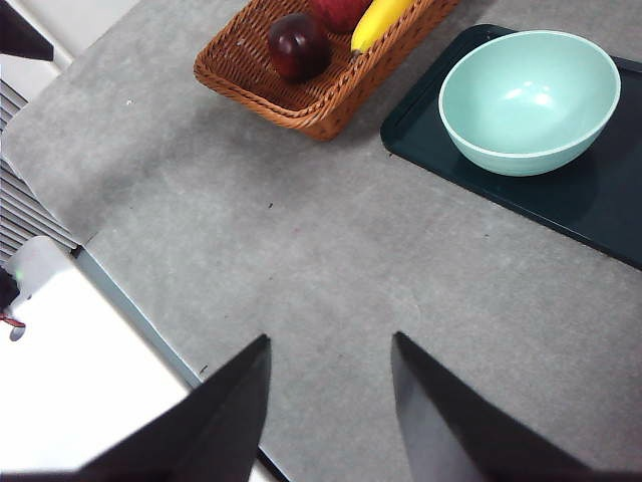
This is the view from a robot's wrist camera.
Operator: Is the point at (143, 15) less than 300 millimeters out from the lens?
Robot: No
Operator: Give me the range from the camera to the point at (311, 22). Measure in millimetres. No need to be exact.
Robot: Approx. 448 millimeters
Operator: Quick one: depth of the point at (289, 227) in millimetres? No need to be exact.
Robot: Approx. 411 millimeters
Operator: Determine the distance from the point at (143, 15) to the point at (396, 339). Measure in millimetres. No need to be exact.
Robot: Approx. 748 millimeters
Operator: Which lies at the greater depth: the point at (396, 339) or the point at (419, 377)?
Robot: The point at (396, 339)
